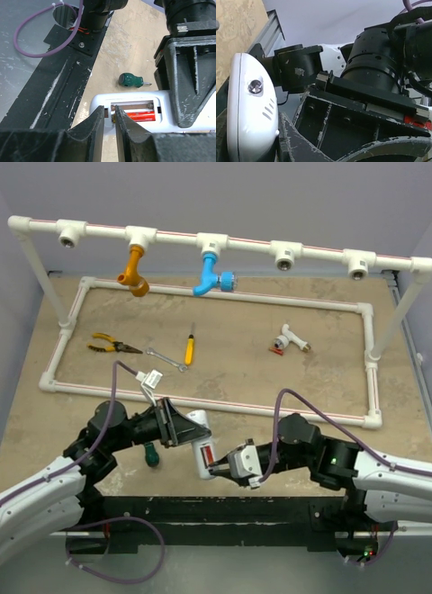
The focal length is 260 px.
est. distance pixel (323, 24) to the remote control seen at (252, 107) (centimetres): 70
pixel (366, 100) camera depth (centimetres): 22
the remote control seen at (252, 107) vs pixel (323, 24) nearer camera: remote control seen at (252, 107)
pixel (216, 154)/pixel (251, 14) farther from lens: pixel (251, 14)
which farther pixel (400, 22) vs pixel (238, 38): pixel (238, 38)
lens-to-pixel (405, 159) distance (centimetres): 23
